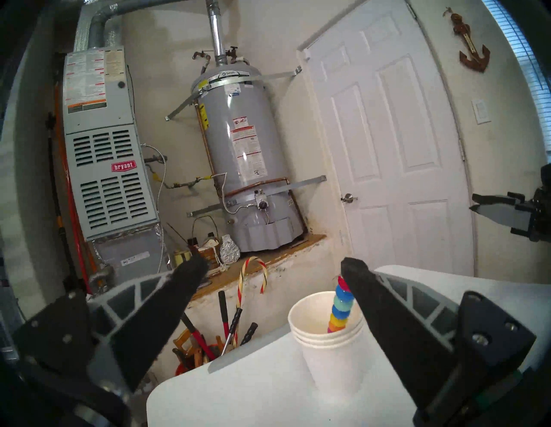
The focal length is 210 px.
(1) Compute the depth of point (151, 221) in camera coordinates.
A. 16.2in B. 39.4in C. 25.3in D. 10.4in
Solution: B. 39.4in
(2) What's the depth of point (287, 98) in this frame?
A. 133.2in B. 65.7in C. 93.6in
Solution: B. 65.7in
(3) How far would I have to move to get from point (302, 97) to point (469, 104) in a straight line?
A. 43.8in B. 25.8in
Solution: A. 43.8in
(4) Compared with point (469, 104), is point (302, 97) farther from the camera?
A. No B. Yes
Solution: B. Yes
